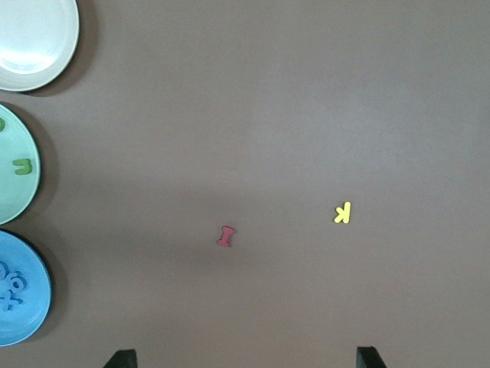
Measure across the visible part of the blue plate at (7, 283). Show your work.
Actual span: about 18.8 cm
Edge pixels: (7, 233), (7, 345)
Apparent span = 345 - 233 = 112 px
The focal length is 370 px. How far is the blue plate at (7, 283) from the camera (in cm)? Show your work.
Distance = focal length * actual span / apparent span = 370 * 18.8 / 112 = 62.1 cm
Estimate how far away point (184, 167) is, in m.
0.579
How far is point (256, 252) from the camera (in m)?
0.596
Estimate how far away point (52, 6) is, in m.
0.544
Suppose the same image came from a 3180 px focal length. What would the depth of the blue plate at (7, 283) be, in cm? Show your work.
Distance = focal length * actual span / apparent span = 3180 * 18.8 / 112 = 533.8 cm
